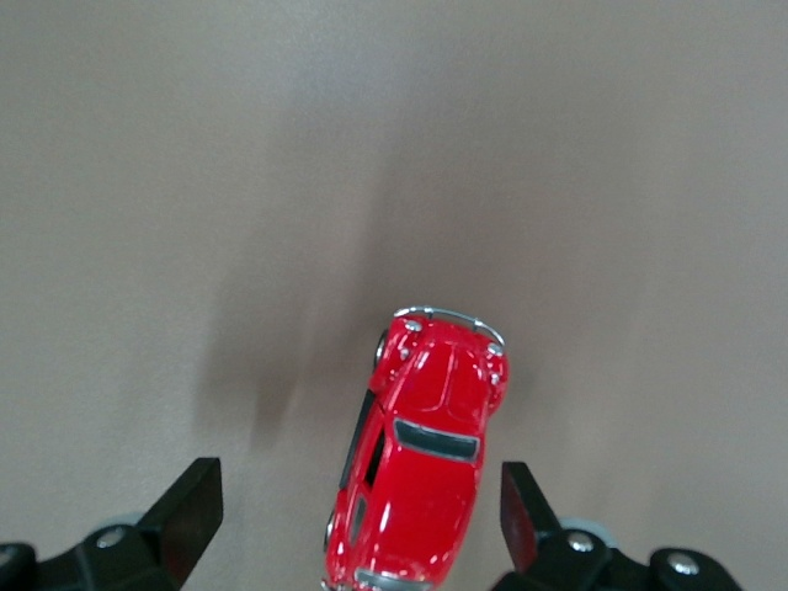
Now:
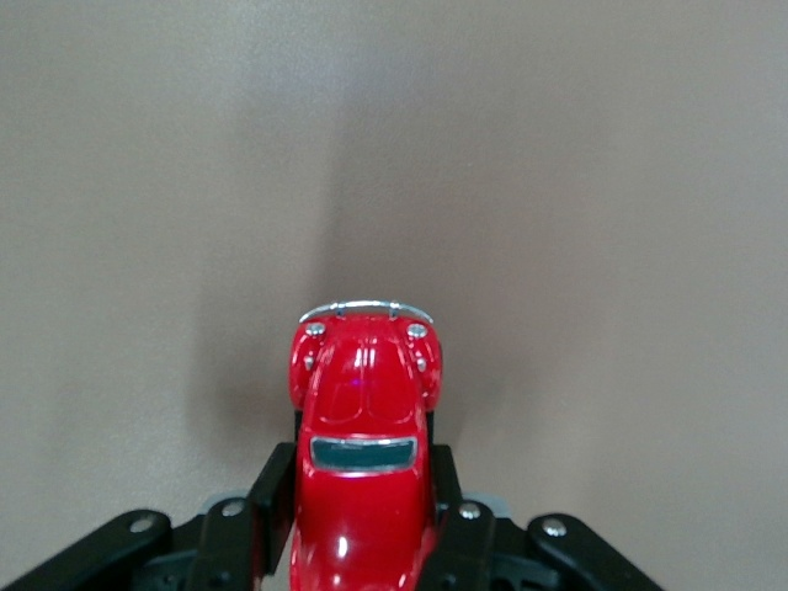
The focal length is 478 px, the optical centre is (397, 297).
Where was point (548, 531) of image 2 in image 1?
on the gripper
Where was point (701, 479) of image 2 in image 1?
[692, 507]
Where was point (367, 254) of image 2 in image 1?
[395, 257]
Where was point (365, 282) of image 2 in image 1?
[390, 284]
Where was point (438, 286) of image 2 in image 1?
[460, 295]
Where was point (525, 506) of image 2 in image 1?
hidden
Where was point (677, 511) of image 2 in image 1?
[666, 536]
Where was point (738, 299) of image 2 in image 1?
[748, 338]
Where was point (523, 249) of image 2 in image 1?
[546, 268]
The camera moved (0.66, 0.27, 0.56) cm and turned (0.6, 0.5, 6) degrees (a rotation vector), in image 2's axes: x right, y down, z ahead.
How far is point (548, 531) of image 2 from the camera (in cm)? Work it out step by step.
Match in image 1: it moves with the camera, so can't triangulate
Estimated depth: about 10.6 cm
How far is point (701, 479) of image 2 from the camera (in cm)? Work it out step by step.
Match in image 1: (692, 507)
Lens distortion: small
Corrected for the turn = (692, 507) rotated by (-0.6, -0.5, -6) degrees = (708, 480)
Disparity in x = 708 - 701 = 7 px, too small to triangulate
Estimated depth: about 18.4 cm
